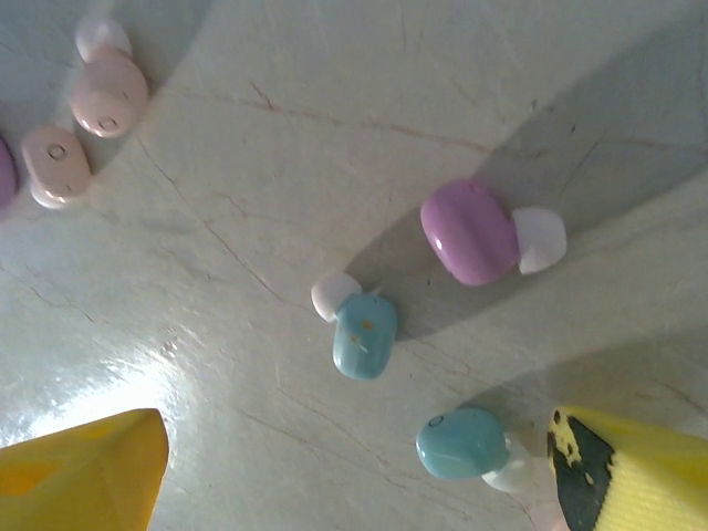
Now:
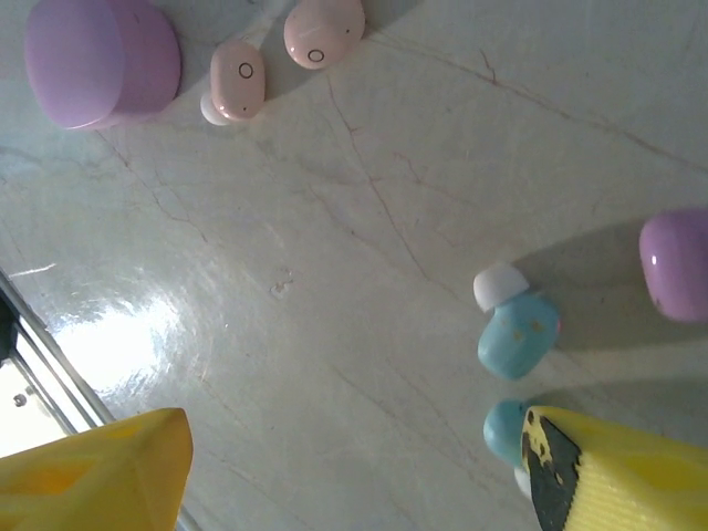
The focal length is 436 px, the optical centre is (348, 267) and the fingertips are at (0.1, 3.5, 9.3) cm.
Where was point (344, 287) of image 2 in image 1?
[220, 330]
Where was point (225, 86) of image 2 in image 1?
[40, 172]
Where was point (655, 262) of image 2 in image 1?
[435, 237]
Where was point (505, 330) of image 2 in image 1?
[344, 335]
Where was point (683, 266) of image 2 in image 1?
[455, 235]
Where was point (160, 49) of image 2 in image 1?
out of view
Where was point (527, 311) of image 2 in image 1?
[358, 312]
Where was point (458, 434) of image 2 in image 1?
[363, 442]
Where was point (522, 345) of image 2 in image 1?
[361, 345]
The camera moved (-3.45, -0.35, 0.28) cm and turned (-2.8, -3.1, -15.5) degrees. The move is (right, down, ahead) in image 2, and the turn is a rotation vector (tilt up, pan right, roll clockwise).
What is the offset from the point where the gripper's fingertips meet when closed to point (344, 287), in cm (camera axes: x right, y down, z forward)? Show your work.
In image 1: (220, 330)
Lens distortion: small
Without the rotation = (220, 330) rotated by (2.8, 3.1, 15.5) degrees = (236, 275)
Parallax in x = 236 - 344 = -108 px
Pixels from centre = 236 - 348 = -112 px
Depth = (focal length · move right - pixels from centre · move ahead) / parallax = (436 · (-3.45) - (-112) · 0.28) / (-108) = (-1504.2 - (-31.36)) / (-108) = -1472.84 / (-108) = 13.6 cm
Right of the camera = (x - centre x) · depth / focal length = (344 - 348) · 13.6 / 436 = -0.1 cm
Down from the camera = (y - centre y) · depth / focal length = (287 - 267) · 13.6 / 436 = 0.6 cm
From the fingertips = (right, down, depth) - fingertips = (-0.1, 0.6, 13.6) - (0.1, 3.5, 9.3) = (-0.2, -2.9, 4.3) cm
Between the fingers? no
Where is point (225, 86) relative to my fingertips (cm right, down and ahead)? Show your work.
In image 1: (40, 172)
Lens distortion: small
Without the rotation = (40, 172) rotated by (2.8, 3.1, 15.5) degrees = (107, 79)
Parallax in x = 107 - 225 = -118 px
Pixels from centre = 107 - 348 = -241 px
Depth = (focal length · move right - pixels from centre · move ahead) / parallax = (436 · (-3.45) - (-241) · 0.28) / (-118) = (-1504.2 - (-67.48)) / (-118) = -1436.72 / (-118) = 12.2 cm
Right of the camera = (x - centre x) · depth / focal length = (225 - 348) · 12.2 / 436 = -3.4 cm
Down from the camera = (y - centre y) · depth / focal length = (86 - 267) · 12.2 / 436 = -5.1 cm
From the fingertips = (right, down, depth) - fingertips = (-3.4, -5.1, 12.2) - (0.1, 3.5, 9.3) = (-3.5, -8.6, 2.9) cm
Between the fingers? no
